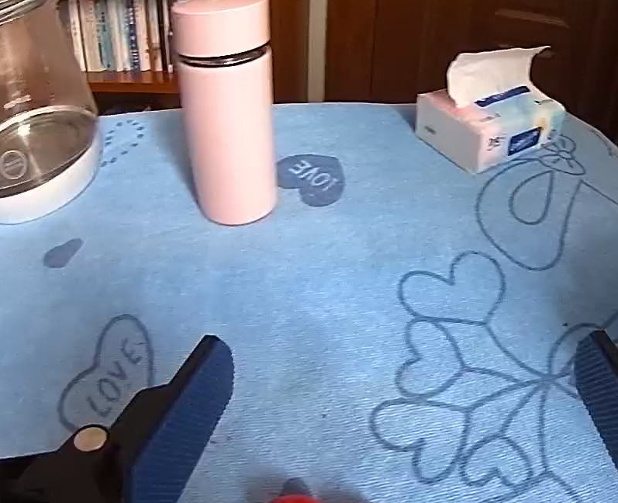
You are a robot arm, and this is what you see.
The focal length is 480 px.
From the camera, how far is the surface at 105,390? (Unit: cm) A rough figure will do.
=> 25 cm.
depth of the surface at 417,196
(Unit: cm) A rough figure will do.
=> 37 cm, roughly.
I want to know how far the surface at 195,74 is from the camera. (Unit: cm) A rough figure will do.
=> Around 28 cm.
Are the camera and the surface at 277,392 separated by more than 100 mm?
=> yes
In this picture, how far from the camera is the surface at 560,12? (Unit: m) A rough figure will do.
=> It's about 0.92 m away.
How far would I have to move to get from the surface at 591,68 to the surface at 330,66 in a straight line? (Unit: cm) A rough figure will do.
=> Straight line: 68 cm.
